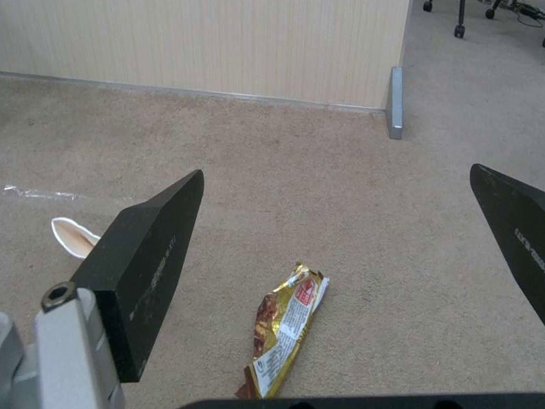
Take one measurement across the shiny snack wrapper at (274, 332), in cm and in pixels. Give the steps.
True size ≈ 6.9 cm
Endpoints: (254, 323), (301, 344)
Size in the image = √((301 - 254)² + (344 - 323)²) = 51 px
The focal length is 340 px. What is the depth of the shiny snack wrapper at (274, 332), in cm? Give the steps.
Depth = focal length · true size / size in the image = 340 · 6.9 / 51 = 46.0 cm
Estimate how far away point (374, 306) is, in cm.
54.0
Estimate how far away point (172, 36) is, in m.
0.962
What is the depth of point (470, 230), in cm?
69.3
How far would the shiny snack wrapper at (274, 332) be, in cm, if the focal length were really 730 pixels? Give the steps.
Depth = focal length · true size / size in the image = 730 · 6.9 / 51 = 98.8 cm
